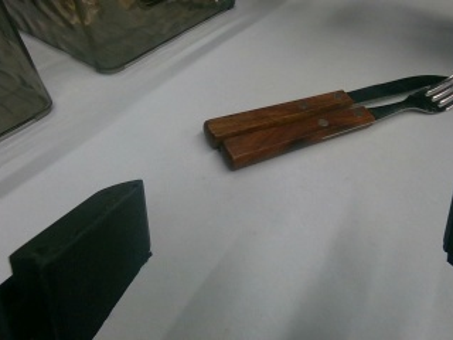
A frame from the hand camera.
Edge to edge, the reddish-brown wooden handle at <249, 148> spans 1.4 cm.
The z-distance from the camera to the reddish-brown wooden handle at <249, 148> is 16.1 cm.
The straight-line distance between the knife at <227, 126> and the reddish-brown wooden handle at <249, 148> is 1.8 cm.
